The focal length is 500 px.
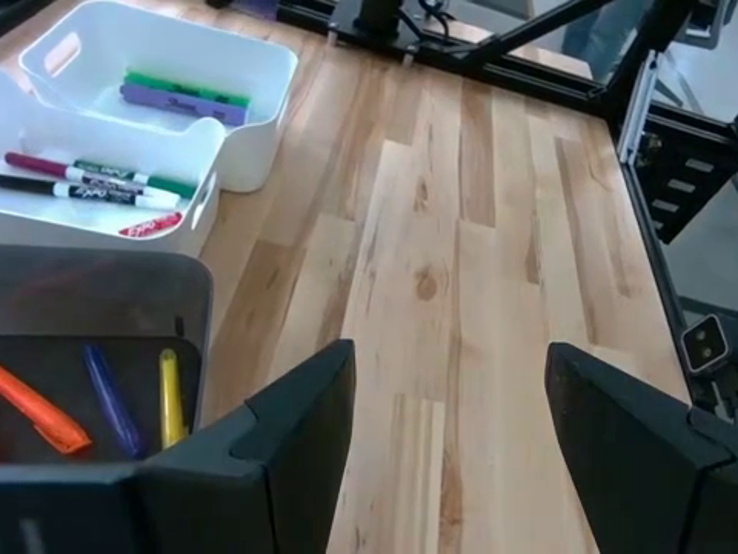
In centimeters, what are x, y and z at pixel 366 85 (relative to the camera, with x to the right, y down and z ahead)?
(-0.2, -24.5, 64.2)

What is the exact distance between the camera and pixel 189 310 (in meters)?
0.35

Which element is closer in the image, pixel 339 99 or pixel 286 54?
pixel 286 54

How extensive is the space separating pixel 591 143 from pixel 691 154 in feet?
0.65

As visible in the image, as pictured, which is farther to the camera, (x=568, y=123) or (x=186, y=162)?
(x=568, y=123)

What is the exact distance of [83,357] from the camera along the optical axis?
34.6cm

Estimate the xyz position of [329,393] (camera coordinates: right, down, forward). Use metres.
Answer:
(-0.006, 0.019, 0.081)

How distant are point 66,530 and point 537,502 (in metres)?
0.36

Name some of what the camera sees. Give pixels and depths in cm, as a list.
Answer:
- dark bin (59, 308): 33.8 cm

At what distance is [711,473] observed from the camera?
0.06 meters

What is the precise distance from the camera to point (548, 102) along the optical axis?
720mm

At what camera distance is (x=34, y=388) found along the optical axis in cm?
32.8

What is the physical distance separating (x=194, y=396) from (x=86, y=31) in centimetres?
36.4

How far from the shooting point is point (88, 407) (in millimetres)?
326

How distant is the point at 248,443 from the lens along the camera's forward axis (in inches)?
2.48

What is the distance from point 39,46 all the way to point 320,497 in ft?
1.58

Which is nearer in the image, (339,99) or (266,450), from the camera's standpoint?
(266,450)

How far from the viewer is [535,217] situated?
21.18 inches
